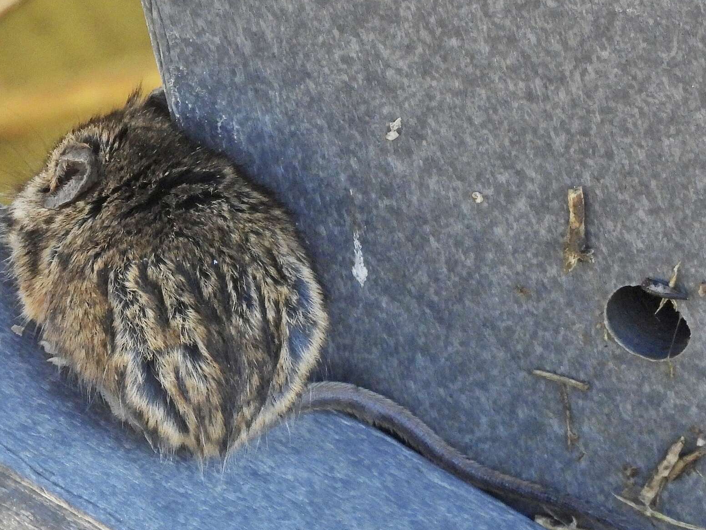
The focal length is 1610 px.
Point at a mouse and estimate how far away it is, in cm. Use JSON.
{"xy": [189, 298], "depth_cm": 31.6}
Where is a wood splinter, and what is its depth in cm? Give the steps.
Pixel: (576, 231)
Opposite edges: (570, 271), (577, 186)
Size in the image = √((577 − 570)² + (271 − 186)²) = 85 px
Physical size ≈ 1.7 cm
Depth = focal length × physical size ÷ size in the image = 1610 × 1.7 ÷ 85 = 32.2 cm
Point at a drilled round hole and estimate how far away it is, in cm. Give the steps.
Pixel: (645, 323)
Opposite edges: (608, 301), (685, 348)
Size in the image = √((685 − 608)² + (348 − 301)²) = 90 px
Physical size ≈ 1.9 cm
Depth = focal length × physical size ÷ size in the image = 1610 × 1.9 ÷ 90 = 34.0 cm
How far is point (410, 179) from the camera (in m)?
0.33
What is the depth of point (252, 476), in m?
0.33
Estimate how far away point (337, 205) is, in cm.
34.5
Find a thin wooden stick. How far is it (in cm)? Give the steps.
Pixel: (562, 379)
Opposite edges: (532, 370), (588, 388)
Size in the image = √((588 − 532)² + (388 − 370)²) = 59 px
Physical size ≈ 1.3 cm
Depth = focal length × physical size ÷ size in the image = 1610 × 1.3 ÷ 59 = 35.5 cm
